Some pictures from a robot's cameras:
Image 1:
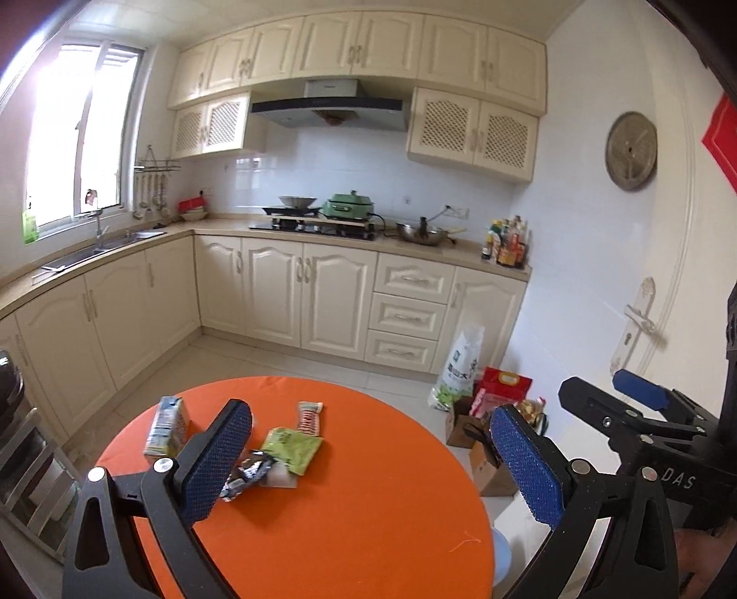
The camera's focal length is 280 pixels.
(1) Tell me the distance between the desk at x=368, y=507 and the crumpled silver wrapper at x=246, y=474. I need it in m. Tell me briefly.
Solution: My estimate is 0.16 meters.
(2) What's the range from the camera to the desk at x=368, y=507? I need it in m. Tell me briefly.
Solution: 0.31 meters from the camera.
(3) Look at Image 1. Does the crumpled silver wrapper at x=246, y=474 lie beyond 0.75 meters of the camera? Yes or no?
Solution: No.
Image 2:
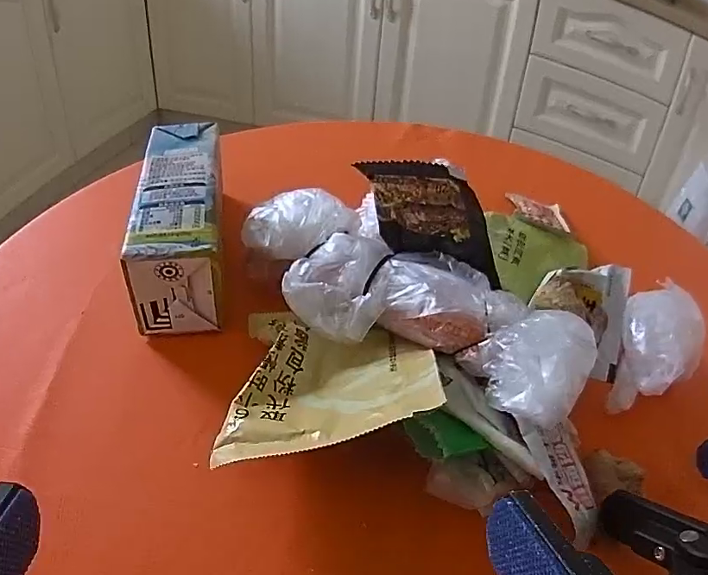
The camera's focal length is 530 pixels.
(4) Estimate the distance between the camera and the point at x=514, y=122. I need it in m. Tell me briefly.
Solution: Looks like 1.63 meters.
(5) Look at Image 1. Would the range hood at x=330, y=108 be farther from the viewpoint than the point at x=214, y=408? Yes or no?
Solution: Yes.
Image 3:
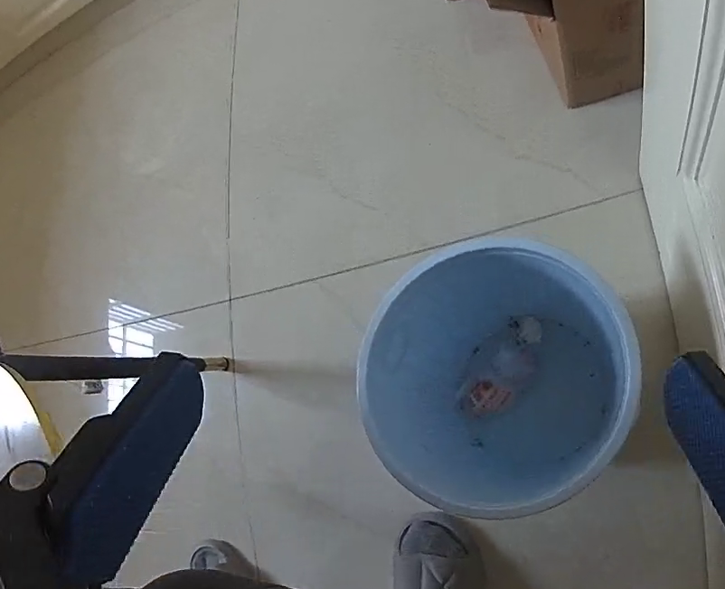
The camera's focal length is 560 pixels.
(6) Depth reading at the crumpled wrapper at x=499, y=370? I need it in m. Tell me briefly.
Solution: 0.69 meters, roughly.
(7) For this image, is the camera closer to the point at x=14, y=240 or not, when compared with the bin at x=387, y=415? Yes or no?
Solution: No.
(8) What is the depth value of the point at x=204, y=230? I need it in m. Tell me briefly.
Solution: Its depth is about 1.03 meters.
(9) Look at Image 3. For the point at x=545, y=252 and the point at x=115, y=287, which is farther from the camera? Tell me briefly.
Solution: The point at x=115, y=287.
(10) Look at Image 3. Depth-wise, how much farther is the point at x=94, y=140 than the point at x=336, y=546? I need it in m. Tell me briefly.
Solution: By about 0.48 meters.
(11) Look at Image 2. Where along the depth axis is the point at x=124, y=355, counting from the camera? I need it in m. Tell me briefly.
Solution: 0.34 meters or so.
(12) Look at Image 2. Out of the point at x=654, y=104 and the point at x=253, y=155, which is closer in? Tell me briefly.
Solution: The point at x=253, y=155 sits closer.
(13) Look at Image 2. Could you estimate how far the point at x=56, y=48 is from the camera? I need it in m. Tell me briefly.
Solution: I'd estimate 1.36 meters.
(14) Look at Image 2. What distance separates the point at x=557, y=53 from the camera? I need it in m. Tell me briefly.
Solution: Close to 1.43 meters.
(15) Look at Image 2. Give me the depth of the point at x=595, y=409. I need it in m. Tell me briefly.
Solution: It's 0.36 meters away.
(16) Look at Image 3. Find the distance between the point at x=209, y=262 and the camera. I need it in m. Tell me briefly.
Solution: Approximately 1.01 meters.
